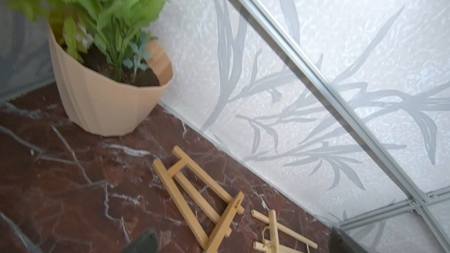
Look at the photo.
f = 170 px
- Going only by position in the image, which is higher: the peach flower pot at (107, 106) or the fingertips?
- In the image, the peach flower pot at (107, 106) appears higher than the fingertips.
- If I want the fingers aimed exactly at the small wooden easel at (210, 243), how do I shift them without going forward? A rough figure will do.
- Roughly 73 mm to the left and 289 mm down.
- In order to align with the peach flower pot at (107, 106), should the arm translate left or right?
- I'd say left.
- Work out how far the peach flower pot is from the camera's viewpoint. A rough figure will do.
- It's about 318 mm away.
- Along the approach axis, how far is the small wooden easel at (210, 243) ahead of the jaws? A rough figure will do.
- 190 mm forward.
